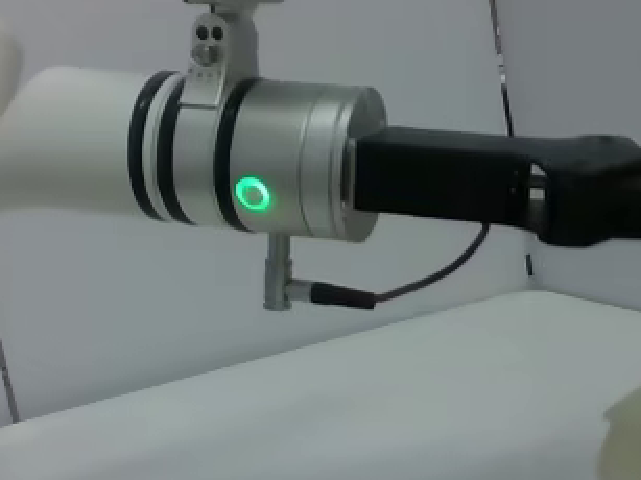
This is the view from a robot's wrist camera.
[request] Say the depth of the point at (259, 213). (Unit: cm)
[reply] approximately 48.0 centimetres
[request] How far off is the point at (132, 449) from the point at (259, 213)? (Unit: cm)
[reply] approximately 30.5 centimetres
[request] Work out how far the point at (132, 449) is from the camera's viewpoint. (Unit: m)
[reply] approximately 0.740 metres
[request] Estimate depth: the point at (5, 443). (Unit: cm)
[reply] approximately 80.0 centimetres
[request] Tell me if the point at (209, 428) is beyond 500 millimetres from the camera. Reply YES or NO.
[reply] YES
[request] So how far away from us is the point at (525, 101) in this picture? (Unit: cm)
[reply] approximately 92.8 centimetres
